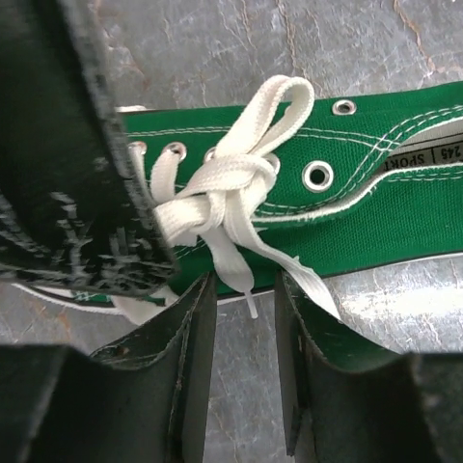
Side offset from my fingertips to the green canvas sneaker at (313, 188)? Measure in metres. Positive means left.

-0.021

How far does the green canvas sneaker at (313, 188) lie from the point of view of this shot? Measure in metres.

0.116

